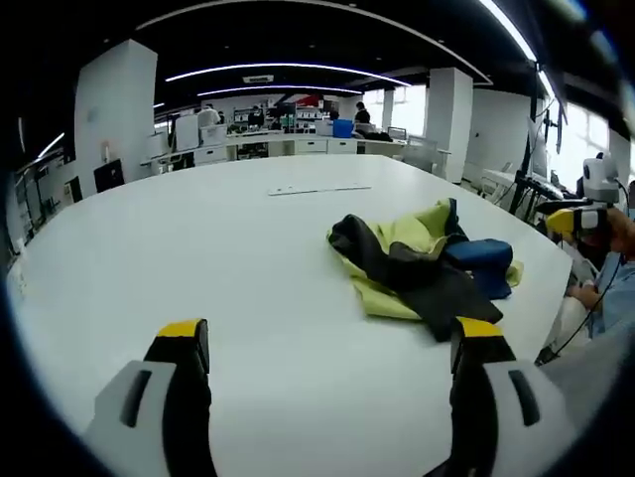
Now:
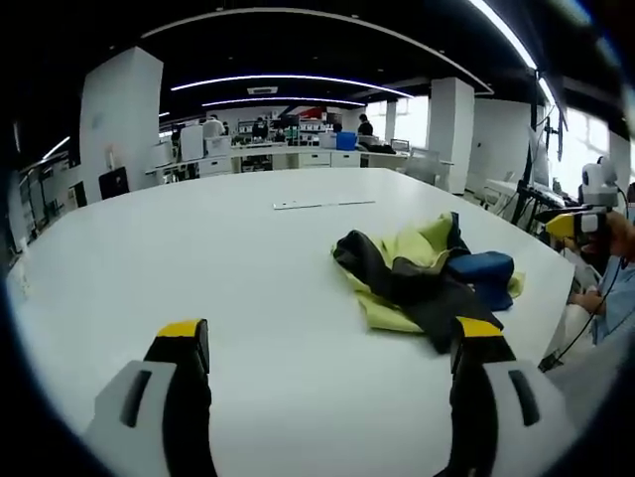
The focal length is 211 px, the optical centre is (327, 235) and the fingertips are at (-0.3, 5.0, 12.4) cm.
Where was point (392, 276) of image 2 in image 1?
[389, 261]
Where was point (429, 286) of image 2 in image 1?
[426, 272]
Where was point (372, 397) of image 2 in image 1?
[370, 387]
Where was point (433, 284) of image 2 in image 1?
[430, 270]
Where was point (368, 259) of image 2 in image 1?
[364, 244]
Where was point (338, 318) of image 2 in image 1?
[335, 307]
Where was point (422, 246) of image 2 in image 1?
[419, 232]
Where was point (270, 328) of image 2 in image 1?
[265, 318]
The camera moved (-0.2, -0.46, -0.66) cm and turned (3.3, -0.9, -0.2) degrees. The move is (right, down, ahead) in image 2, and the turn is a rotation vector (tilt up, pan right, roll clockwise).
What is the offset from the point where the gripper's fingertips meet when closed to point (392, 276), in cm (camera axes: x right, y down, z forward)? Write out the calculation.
Match in image 1: (389, 261)
Lens distortion: small
Corrected for the turn = (389, 261) rotated by (-3.3, 0.9, 0.2) degrees = (393, 274)
Parallax in y = 274 − 276 = -2 px, too small to triangulate
Depth ≈ 24.4 cm
Right of the camera ≈ 7.9 cm
Down from the camera ≈ 5.0 cm
Offset = (right, down, depth) − fingertips = (7.9, 5.0, 24.4) − (-0.3, 5.0, 12.4) = (8.2, 0.0, 12.0) cm
Between the fingers? no
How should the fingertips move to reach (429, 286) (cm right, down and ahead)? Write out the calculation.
Match in image 1: (426, 272)
Lens distortion: small
Corrected for the turn = (426, 272) rotated by (-3.3, 0.9, 0.2) degrees = (431, 285)
Parallax in x = 431 − 429 = 2 px, too small to triangulate
Depth ≈ 23.5 cm
Right of the camera ≈ 12.7 cm
Down from the camera ≈ 6.4 cm
Offset = (right, down, depth) − fingertips = (12.7, 6.4, 23.5) − (-0.3, 5.0, 12.4) = (13.0, 1.4, 11.1) cm
Between the fingers? no
